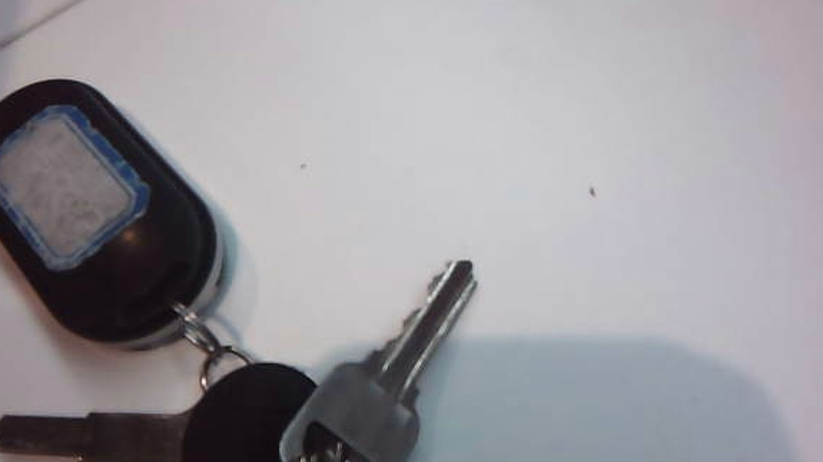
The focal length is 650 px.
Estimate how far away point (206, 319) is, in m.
0.133
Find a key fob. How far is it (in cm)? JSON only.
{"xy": [113, 239], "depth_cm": 12.5}
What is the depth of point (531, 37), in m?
0.145
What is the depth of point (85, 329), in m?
0.123
